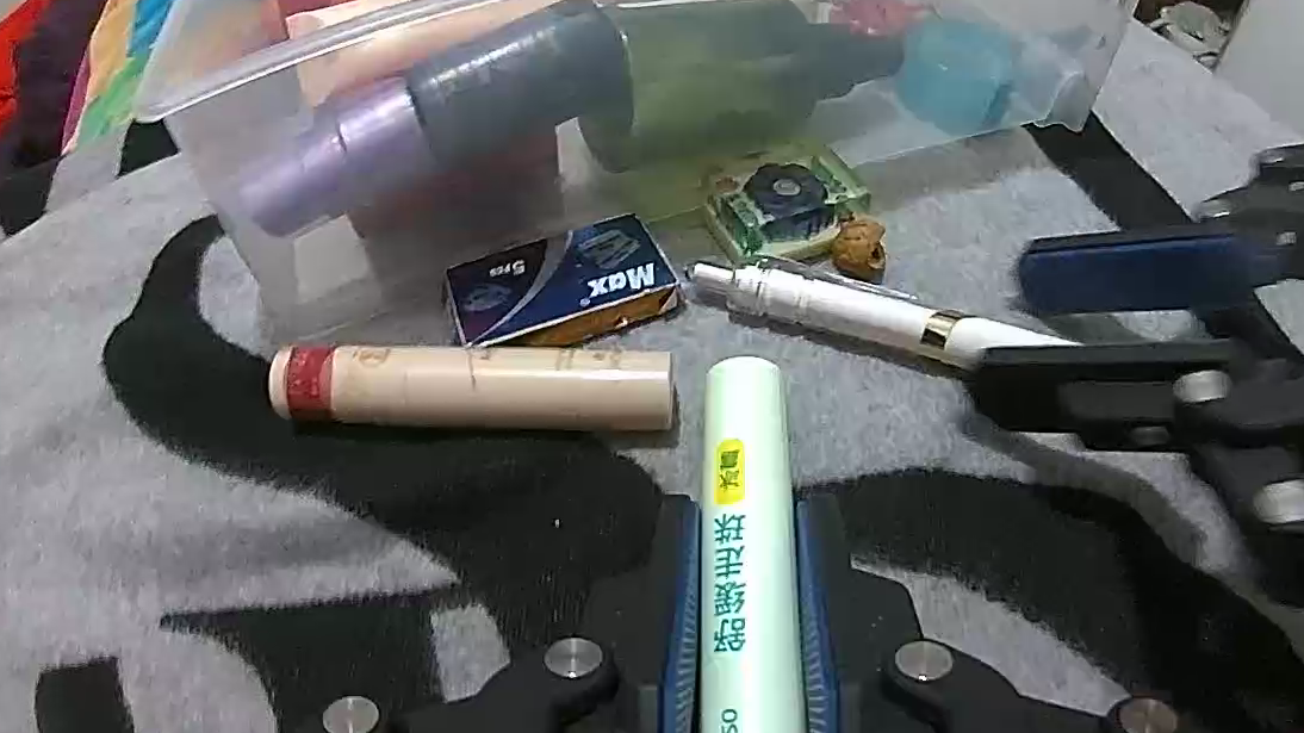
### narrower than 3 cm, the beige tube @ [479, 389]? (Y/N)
Y.

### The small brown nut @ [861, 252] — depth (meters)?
0.167

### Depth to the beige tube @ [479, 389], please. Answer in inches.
5.1

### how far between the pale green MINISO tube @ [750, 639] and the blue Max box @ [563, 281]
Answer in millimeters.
88

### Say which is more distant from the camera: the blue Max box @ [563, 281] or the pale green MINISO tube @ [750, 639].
blue Max box

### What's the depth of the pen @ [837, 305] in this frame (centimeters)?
15.5

